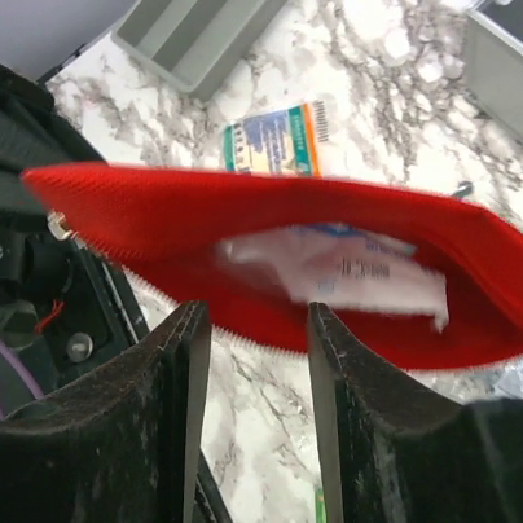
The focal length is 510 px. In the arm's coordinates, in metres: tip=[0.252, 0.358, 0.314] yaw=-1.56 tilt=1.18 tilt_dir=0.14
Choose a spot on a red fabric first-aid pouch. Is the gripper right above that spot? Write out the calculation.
Red fabric first-aid pouch: pixel (158, 223)
Where the gripper would land: (270, 319)
Offset right in the image ≈ -0.014 m
Offset up in the image ≈ 0.018 m
Image right, in the arm's axes = (cos(yaw), sin(yaw)) = (cos(-1.56), sin(-1.56)) = (0.011, -1.000)
Image up, in the arm's axes = (-sin(yaw), cos(yaw)) = (1.000, 0.011)
Move = offset right × image right + offset up × image up = -0.014 × (0.011, -1.000) + 0.018 × (1.000, 0.011) = (0.018, 0.014) m
Goal = tip + move = (0.252, 0.358) + (0.018, 0.014) = (0.270, 0.372) m
Distance to move = √(0.018² + 0.014²) = 0.023 m
Lined up (within 0.02 m)? 0.023 ≥ 0.02, so no
